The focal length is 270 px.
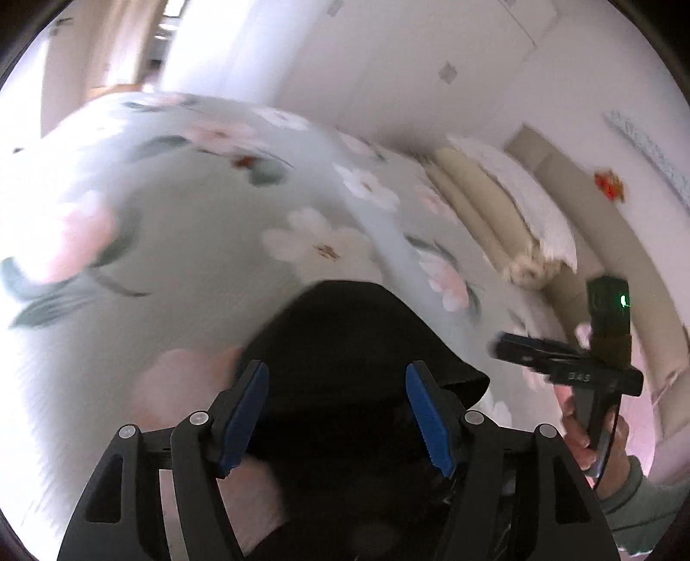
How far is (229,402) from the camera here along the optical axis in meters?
0.08

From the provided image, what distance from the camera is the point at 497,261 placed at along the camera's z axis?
811mm

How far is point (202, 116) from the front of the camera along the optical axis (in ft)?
1.65

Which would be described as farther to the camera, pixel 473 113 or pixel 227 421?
pixel 473 113

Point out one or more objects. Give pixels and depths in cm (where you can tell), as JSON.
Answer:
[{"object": "black garment", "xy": [358, 345]}, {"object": "floral bedspread", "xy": [181, 268], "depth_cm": 27.1}]

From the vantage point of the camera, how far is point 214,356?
23.8 centimetres

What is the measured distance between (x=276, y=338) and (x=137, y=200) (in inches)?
11.41

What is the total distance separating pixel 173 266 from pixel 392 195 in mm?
606

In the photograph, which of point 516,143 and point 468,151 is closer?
point 468,151

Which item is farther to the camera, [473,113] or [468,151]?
[473,113]

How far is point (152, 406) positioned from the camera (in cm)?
17.7

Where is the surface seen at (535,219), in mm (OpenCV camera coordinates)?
(658, -249, 692)

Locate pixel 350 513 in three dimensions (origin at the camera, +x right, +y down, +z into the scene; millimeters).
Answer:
(10, 206, 187)

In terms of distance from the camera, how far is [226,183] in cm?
39.6

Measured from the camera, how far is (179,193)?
33.1 centimetres

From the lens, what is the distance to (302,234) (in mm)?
410

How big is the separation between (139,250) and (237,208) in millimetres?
167

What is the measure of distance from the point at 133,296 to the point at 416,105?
6.362 ft
